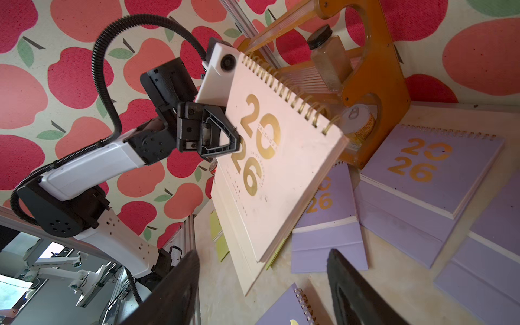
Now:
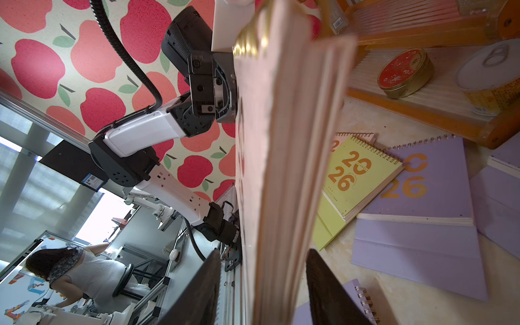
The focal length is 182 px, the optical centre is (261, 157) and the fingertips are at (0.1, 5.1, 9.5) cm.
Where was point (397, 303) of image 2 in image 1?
[323, 293]
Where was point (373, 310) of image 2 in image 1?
[308, 304]
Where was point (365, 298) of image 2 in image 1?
[301, 296]
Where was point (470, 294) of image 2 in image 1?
[359, 268]
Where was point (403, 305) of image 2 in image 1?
[327, 293]
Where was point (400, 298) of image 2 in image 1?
[325, 288]
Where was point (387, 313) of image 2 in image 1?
[318, 303]
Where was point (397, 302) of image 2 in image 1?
[323, 292]
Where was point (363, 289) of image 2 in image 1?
[299, 289]
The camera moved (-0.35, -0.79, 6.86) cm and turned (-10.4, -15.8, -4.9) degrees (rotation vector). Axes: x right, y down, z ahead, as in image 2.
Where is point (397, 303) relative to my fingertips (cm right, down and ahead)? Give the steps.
Same point in image 1: (323, 293)
Lens distortion: small
Without the rotation = (323, 293) rotated by (10.4, 15.8, 4.9) degrees = (363, 267)
Disparity in y = 267 - 303 = -36 px
Pixels from centre = 267 - 157 = 110 px
Depth = (focal length * move down - pixels from centre * move ahead) / disparity = (182 * (-0.79) - 110 * 6.86) / (-36) = (-143.78 - 754.6) / (-36) = -898.38 / (-36) = 25.0 cm
Right of the camera ≈ 18.7 cm
Down from the camera ≈ 18.8 cm
Offset = (right, down, depth) - fingertips = (18.7, 18.8, 25.0) - (0.1, 5.1, 9.5) = (18.6, 13.7, 15.5) cm
Would the fingertips close on that exact spot? no
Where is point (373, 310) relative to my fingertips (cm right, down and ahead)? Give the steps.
Same point in image 1: (308, 304)
Lens distortion: small
Without the rotation = (308, 304) rotated by (10.4, 15.8, 4.9) degrees = (345, 272)
Disparity in y = 272 - 310 = -38 px
Pixels from centre = 272 - 157 = 115 px
Depth = (focal length * move down - pixels from centre * move ahead) / disparity = (182 * (-0.79) - 115 * 6.86) / (-38) = (-143.78 - 788.9) / (-38) = -932.68 / (-38) = 24.5 cm
Right of the camera ≈ 15.1 cm
Down from the camera ≈ 19.2 cm
Offset = (right, down, depth) - fingertips = (15.1, 19.2, 24.5) - (0.1, 5.1, 9.5) = (15.0, 14.1, 15.0) cm
Would the fingertips close on that exact spot? no
